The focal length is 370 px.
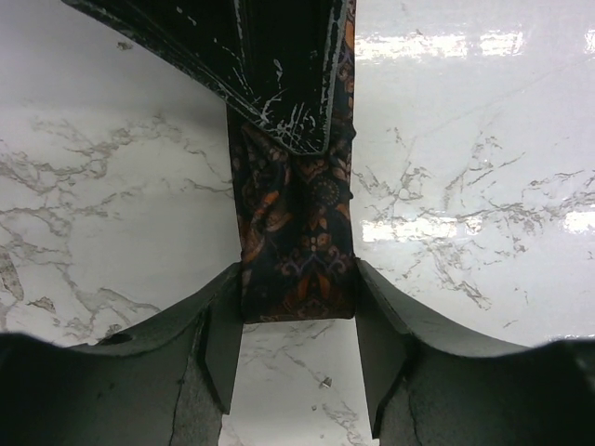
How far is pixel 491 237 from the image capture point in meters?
0.155

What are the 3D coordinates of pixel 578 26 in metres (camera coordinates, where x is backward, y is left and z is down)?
(-0.138, -0.105, -0.075)

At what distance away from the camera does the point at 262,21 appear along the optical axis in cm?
8.7

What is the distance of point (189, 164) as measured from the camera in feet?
0.477

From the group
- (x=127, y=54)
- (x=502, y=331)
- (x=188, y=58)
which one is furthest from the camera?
(x=502, y=331)

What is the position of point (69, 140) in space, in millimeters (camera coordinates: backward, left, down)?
(-142, 92, -33)

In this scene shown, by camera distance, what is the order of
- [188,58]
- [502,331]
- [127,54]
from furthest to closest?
[502,331]
[127,54]
[188,58]

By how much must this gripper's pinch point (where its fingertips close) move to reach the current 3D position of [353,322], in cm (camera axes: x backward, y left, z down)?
(-1.3, -2.4, 2.5)

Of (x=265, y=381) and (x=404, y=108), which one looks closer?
(x=404, y=108)

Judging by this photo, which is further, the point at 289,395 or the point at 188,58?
the point at 289,395

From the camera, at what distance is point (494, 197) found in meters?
0.152

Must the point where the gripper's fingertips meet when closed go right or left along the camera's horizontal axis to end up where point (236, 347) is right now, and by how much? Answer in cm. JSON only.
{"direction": "left", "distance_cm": 2.1}

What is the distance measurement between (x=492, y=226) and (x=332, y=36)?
109mm

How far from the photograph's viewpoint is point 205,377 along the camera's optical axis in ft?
0.282

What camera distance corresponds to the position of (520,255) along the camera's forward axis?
6.20 inches

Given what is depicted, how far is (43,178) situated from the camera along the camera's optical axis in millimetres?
145

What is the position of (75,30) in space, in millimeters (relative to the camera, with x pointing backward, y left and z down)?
(-134, 84, -72)

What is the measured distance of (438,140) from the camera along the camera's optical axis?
0.146 meters

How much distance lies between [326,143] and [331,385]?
0.113 metres

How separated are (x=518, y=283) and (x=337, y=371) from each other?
0.090 metres

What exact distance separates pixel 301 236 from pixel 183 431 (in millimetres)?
67

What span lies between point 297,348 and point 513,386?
5.12 inches

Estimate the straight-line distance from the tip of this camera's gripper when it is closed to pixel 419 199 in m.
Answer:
0.058

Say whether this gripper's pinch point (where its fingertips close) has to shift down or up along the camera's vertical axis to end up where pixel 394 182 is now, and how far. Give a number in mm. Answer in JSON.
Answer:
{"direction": "up", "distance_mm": 36}

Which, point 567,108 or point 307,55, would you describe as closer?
point 307,55

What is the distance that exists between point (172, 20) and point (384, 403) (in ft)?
0.356

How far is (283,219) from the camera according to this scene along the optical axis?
0.403ft
